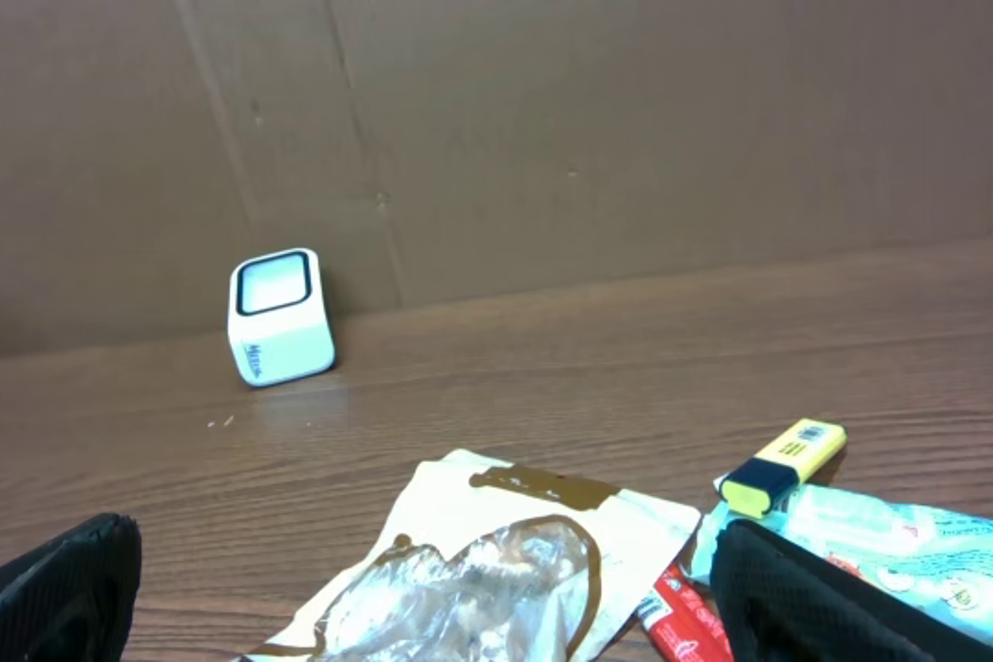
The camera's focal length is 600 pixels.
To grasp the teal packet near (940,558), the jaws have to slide right.
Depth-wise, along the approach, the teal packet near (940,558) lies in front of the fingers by 11cm.
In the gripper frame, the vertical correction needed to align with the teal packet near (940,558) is 11cm down.
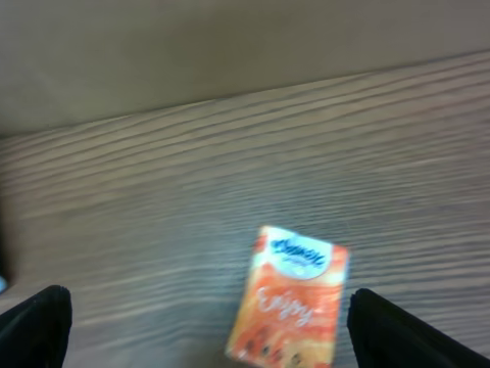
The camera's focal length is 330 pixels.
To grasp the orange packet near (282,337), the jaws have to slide right.
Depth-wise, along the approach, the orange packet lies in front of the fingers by 6cm.
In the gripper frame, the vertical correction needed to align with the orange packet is 9cm down.
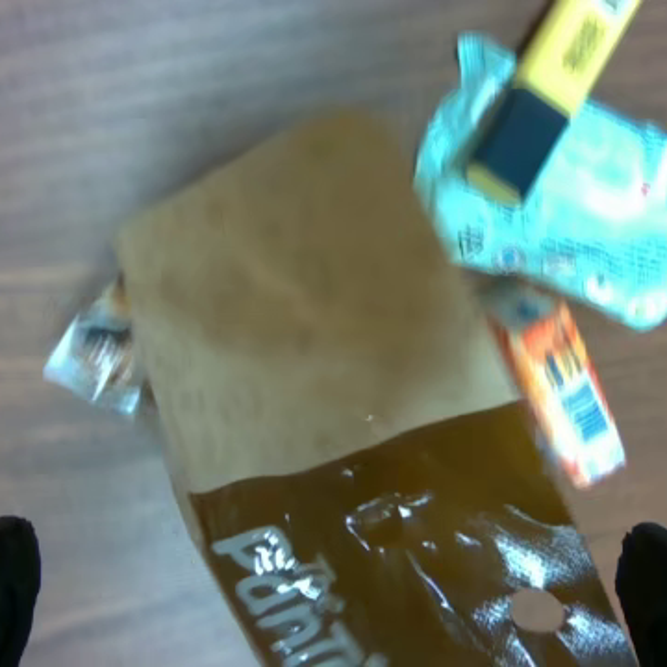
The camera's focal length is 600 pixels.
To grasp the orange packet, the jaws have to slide right.
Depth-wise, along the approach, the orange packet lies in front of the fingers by 12cm.
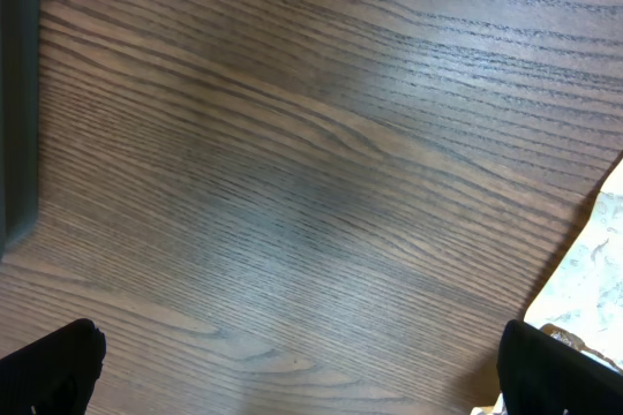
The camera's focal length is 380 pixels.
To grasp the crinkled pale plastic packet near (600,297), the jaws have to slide right.
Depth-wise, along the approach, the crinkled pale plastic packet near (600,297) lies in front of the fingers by 8cm.
